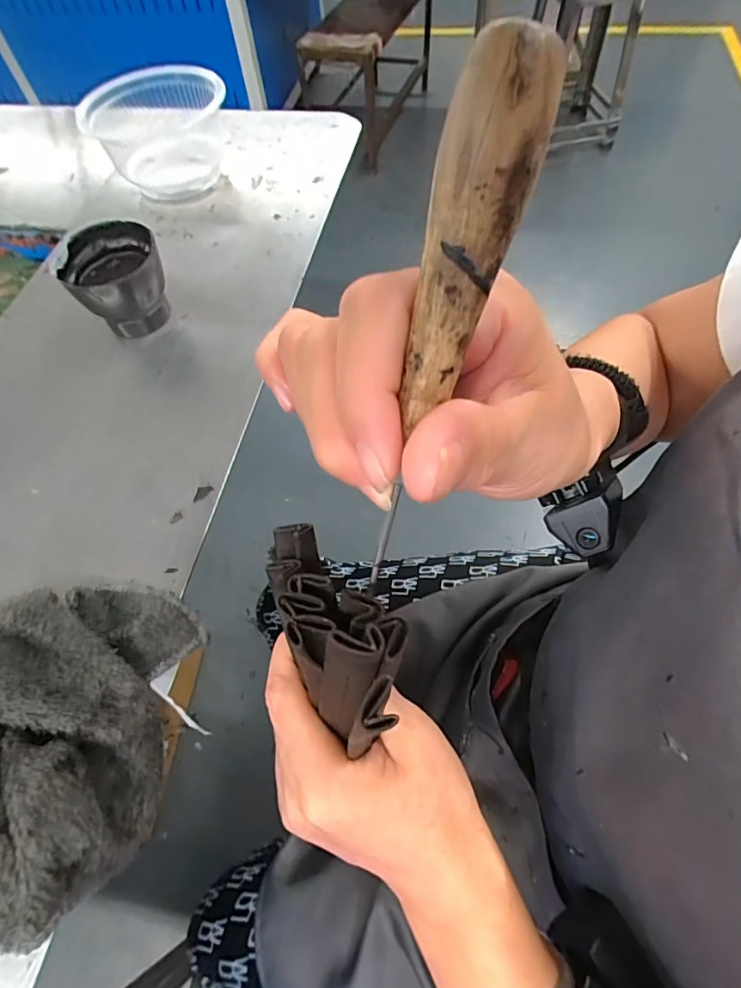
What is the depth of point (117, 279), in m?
0.30
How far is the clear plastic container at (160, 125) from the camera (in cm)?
41.8
